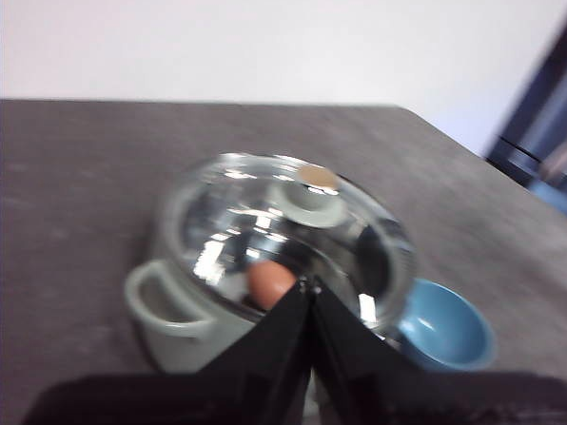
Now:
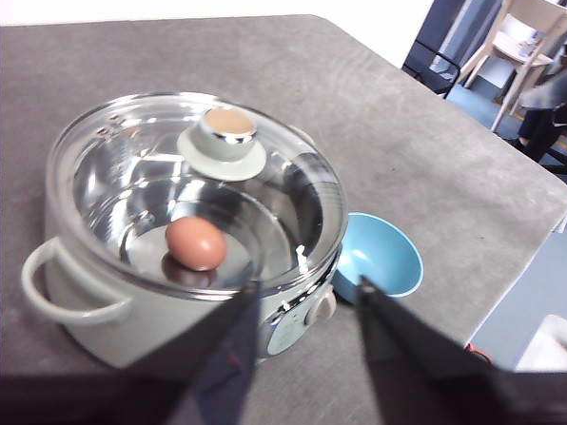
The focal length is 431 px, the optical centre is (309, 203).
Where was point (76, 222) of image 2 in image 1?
[180, 248]
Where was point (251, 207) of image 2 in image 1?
[321, 263]
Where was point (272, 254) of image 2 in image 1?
hidden
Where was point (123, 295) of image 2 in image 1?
[208, 314]
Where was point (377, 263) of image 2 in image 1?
[443, 334]
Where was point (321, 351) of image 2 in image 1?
hidden
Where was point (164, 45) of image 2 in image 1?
[262, 122]
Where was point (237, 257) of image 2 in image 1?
hidden
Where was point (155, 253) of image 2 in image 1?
[234, 293]
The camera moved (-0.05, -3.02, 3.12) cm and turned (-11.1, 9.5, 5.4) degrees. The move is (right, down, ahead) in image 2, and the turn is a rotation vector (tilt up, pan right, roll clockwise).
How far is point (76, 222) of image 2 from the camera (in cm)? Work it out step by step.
In image 1: (180, 248)
Lens distortion: small
With the camera's turn undone = (180, 248) rotated by (11.1, -9.5, -5.4) degrees = (99, 181)
Shift in y = 181 − 222 = -41 px
Pixels from centre = 181 − 203 = -22 px
Depth = (focal length × move down − pixels from centre × move ahead) / shift = (431 × (-3.02) − (-22) × 3.12) / (-41) = (-1301.62 − (-68.64)) / (-41) = -1232.98 / (-41) = 30.1 cm
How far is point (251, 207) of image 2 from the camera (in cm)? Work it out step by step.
In image 1: (321, 263)
Lens distortion: small
With the camera's turn undone = (321, 263) rotated by (11.1, -9.5, -5.4) degrees = (251, 181)
Shift in y = 181 − 207 = -26 px
Pixels from centre = 181 − 203 = -22 px
Depth = (focal length × move down − pixels from centre × move ahead) / shift = (431 × (-3.02) − (-22) × 3.12) / (-26) = (-1301.62 − (-68.64)) / (-26) = -1232.98 / (-26) = 47.4 cm
